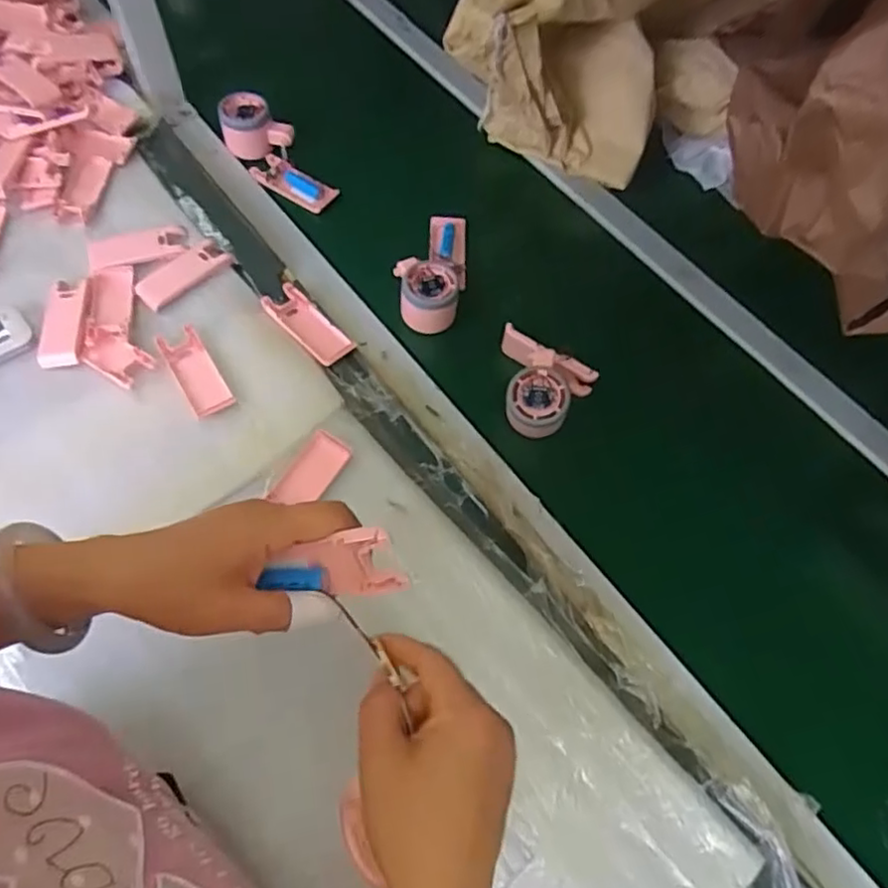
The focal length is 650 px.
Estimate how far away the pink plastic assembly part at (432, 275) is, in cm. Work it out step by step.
Endpoints: (433, 216), (433, 335)
Actual span ~ 12.9 cm
Span in pixels = 335 - 216 = 119 px
Distance = focal length * actual span / span in pixels = 650 * 12.9 / 119 = 70.5 cm
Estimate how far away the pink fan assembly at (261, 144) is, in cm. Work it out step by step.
Endpoints: (223, 97), (325, 209)
Actual span ~ 18.1 cm
Span in pixels = sqrt((325 - 223)**2 + (209 - 97)**2) = 151 px
Distance = focal length * actual span / span in pixels = 650 * 18.1 / 151 = 77.9 cm
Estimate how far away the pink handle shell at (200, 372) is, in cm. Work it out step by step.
Endpoints: (184, 327), (231, 407)
Actual span ~ 8.8 cm
Span in pixels = sqrt((231 - 184)**2 + (407 - 327)**2) = 93 px
Distance = focal length * actual span / span in pixels = 650 * 8.8 / 93 = 61.5 cm
